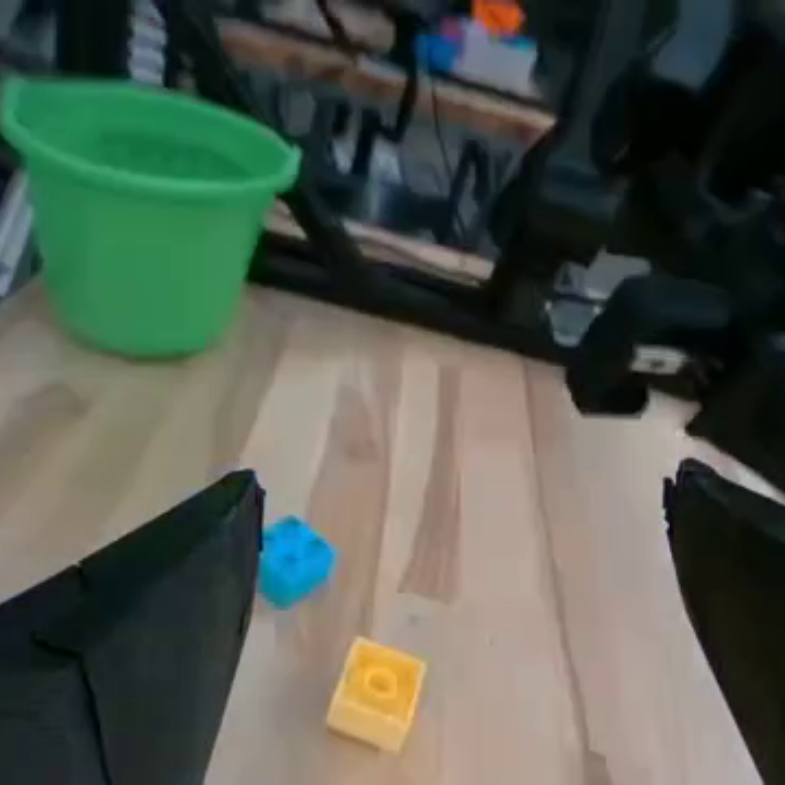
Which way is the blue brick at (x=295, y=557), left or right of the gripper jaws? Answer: Left
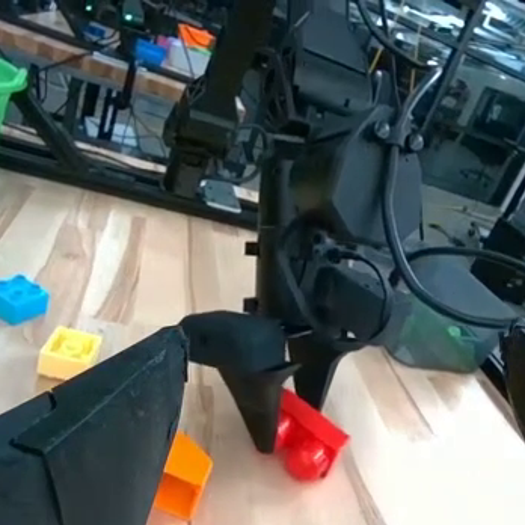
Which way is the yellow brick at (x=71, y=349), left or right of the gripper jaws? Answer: Left
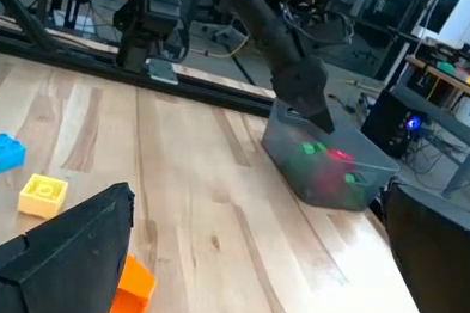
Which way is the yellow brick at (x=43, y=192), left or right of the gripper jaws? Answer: Left
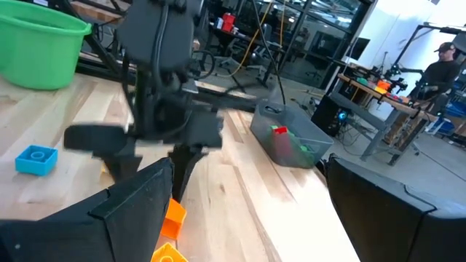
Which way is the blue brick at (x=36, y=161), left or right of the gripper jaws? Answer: Left
